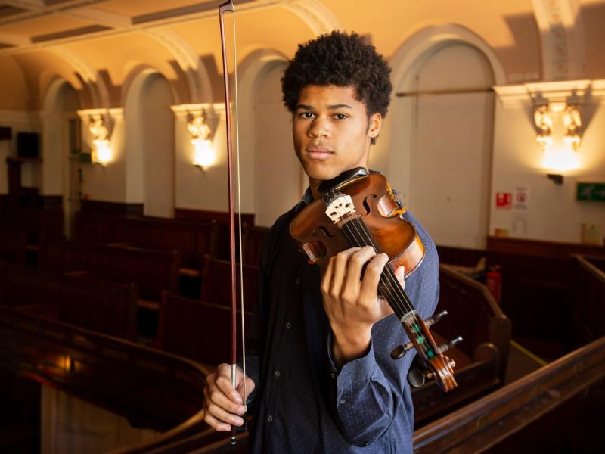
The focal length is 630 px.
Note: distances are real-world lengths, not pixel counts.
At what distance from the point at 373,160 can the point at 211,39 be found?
3016 mm

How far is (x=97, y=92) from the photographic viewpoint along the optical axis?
37.3 feet

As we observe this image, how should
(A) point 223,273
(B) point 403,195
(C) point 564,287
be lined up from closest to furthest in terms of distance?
(A) point 223,273 → (C) point 564,287 → (B) point 403,195

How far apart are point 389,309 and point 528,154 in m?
6.33

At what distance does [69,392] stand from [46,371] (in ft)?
1.32

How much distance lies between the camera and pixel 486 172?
7.39 m

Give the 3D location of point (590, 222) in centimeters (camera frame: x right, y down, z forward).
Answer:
(294, -4, 653)

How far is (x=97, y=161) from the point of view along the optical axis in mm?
11668

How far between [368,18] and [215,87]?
10.4 ft

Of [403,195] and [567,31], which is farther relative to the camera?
[403,195]

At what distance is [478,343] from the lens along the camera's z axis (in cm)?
411

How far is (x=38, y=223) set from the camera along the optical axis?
1101cm

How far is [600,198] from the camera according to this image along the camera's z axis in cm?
636

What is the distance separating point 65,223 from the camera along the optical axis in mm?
12868

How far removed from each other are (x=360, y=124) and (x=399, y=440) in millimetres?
558

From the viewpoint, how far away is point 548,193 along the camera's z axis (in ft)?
22.0

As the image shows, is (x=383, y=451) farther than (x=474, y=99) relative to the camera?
No

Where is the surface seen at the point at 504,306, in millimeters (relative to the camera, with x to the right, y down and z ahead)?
(2238, 886, 7080)

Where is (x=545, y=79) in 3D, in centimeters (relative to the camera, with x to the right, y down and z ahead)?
(243, -147, 638)

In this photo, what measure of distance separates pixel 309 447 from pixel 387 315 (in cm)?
29

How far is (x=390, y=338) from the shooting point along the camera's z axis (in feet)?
3.39

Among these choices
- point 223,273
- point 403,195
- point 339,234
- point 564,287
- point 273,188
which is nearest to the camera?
point 339,234

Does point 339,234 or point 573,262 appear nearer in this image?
point 339,234
